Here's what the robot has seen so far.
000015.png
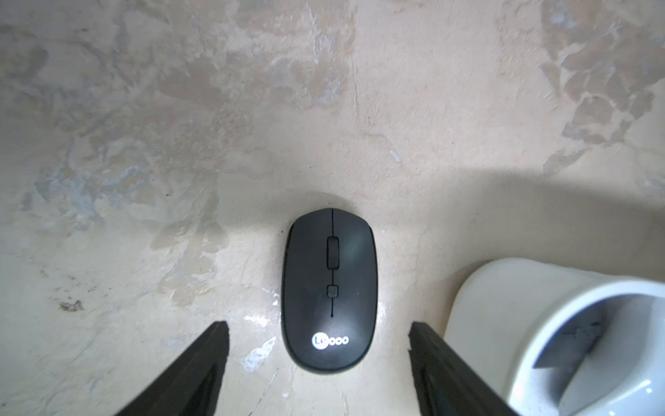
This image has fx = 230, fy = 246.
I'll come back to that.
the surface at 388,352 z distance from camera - 6.4 inches
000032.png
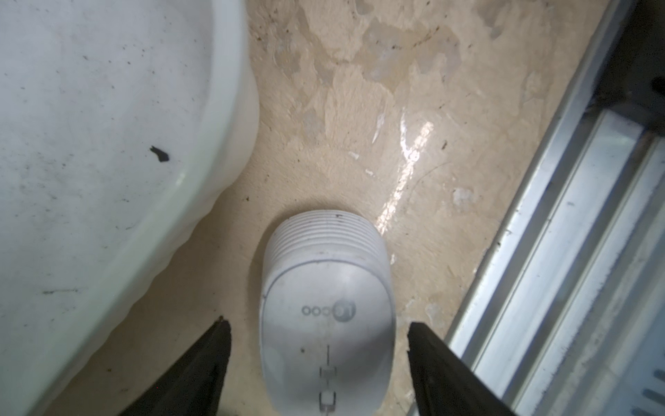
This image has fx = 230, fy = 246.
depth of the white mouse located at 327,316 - 3.2 inches
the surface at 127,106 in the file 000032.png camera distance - 4.0 inches
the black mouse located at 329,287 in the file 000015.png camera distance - 5.0 inches
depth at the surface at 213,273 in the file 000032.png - 4.4 inches
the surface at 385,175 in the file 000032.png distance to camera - 4.3 inches
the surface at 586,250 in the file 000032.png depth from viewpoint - 4.5 inches
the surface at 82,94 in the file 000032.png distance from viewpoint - 4.0 inches
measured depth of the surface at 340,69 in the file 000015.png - 5.5 inches
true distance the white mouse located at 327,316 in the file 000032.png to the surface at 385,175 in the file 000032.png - 2.5 inches
